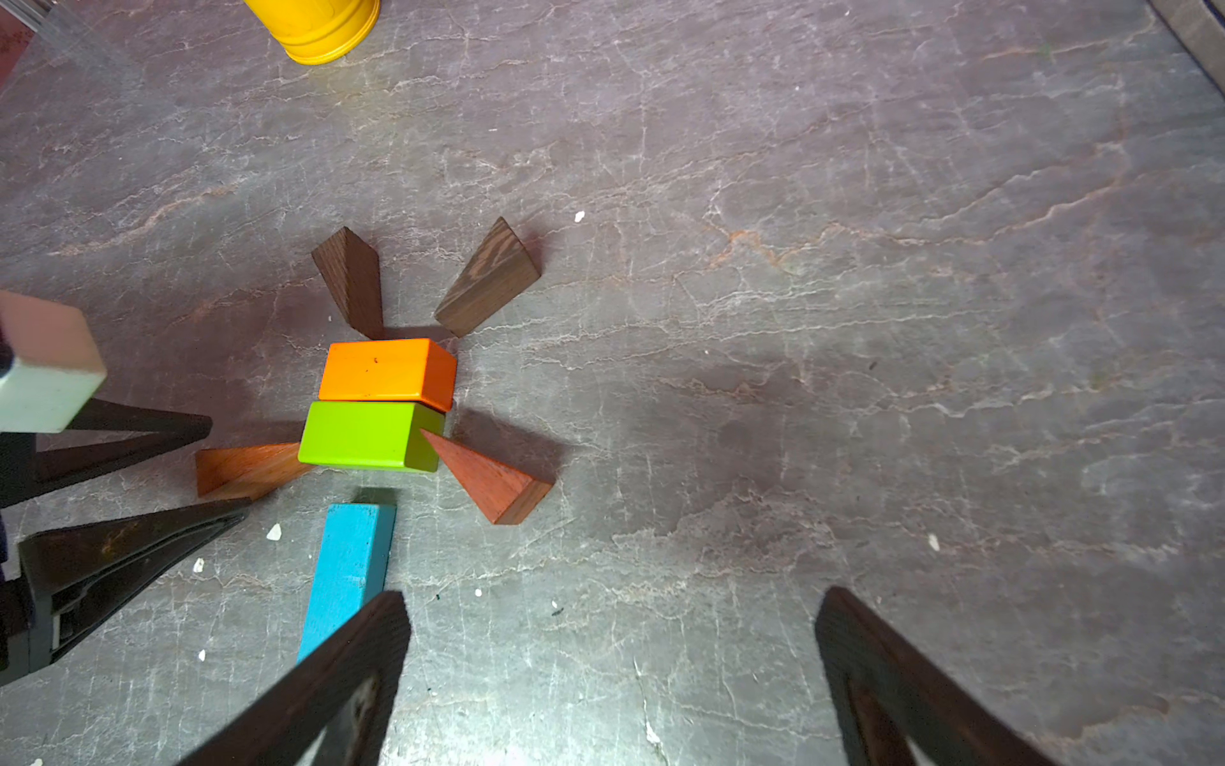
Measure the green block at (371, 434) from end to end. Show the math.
Actual span: about 6.4 cm
Edges: (304, 431), (424, 437)
Apparent span = sqrt((424 - 304)^2 + (437 - 431)^2) = 120 px
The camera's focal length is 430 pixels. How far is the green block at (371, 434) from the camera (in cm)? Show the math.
Depth = focal length * actual span / apparent span = 430 * 6.4 / 120 = 22.9 cm
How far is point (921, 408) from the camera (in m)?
0.197
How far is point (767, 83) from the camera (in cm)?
26.7
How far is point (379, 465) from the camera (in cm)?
20.8
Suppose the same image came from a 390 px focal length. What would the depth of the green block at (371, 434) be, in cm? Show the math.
Depth = focal length * actual span / apparent span = 390 * 6.4 / 120 = 20.8 cm
